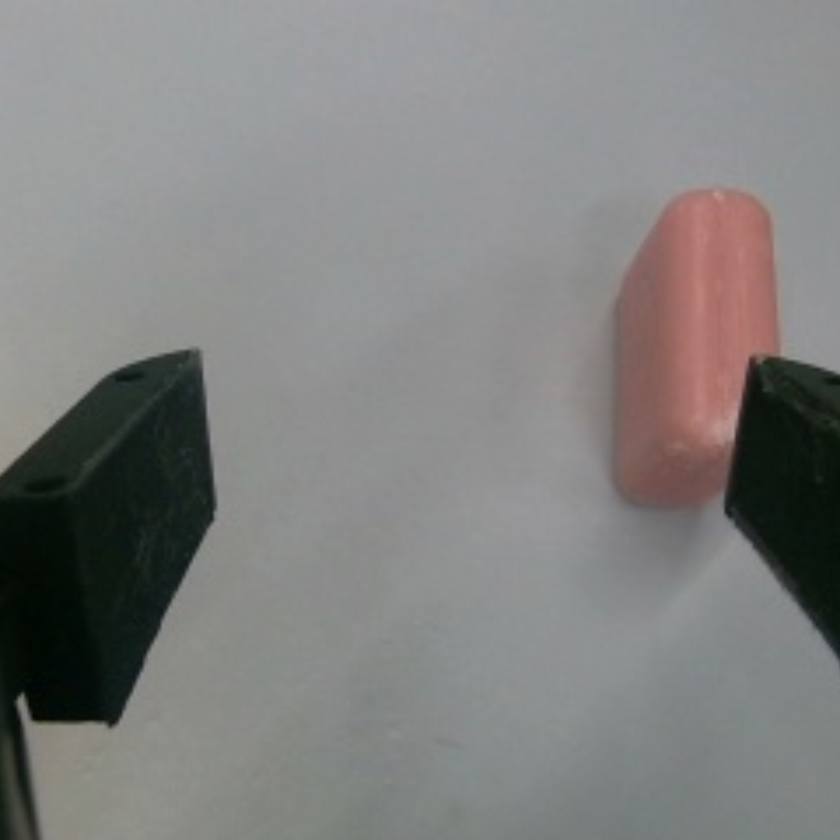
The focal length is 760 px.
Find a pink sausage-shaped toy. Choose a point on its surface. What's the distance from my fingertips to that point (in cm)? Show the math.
Where the fingertips would meet: pixel (457, 387), depth ~ 10.8 cm
Pink sausage-shaped toy: pixel (698, 306), depth ~ 19.1 cm
Ahead = object depth - fingertip depth = 19.1 - 10.8 = 8.3 cm
Right of the fingertips ~ 6.4 cm
Down from the fingertips ~ -2.4 cm
Straight-line distance = sqrt(ahead**2 + right**2 + down**2) = sqrt(8.3**2 + 6.4**2 + (-2.4)**2) = 10.8 cm
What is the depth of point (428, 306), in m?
0.246
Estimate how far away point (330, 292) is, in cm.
24.7
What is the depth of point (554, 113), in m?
0.276
